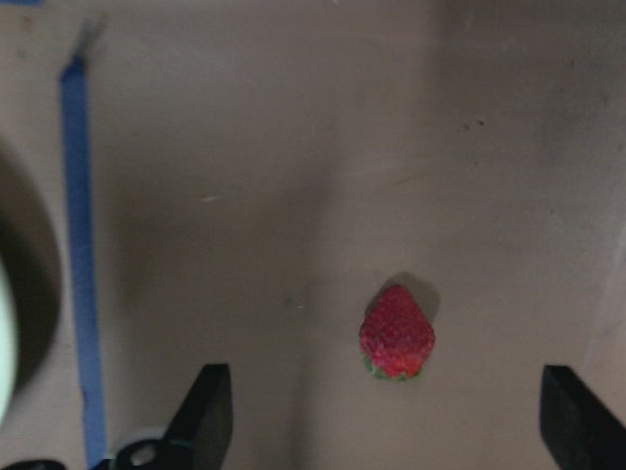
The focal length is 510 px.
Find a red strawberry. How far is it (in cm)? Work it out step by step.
Location: (397, 333)
Endpoints: (374, 306), (417, 374)
Span in the image = √((417 − 374)² + (374 − 306)²) = 80 px
Actual span ≈ 3.5 cm
Depth = focal length × actual span ÷ span in the image = 510 × 3.5 ÷ 80 = 22.3 cm
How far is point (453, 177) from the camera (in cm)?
22.1
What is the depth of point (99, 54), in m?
0.186
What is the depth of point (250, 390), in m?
0.246
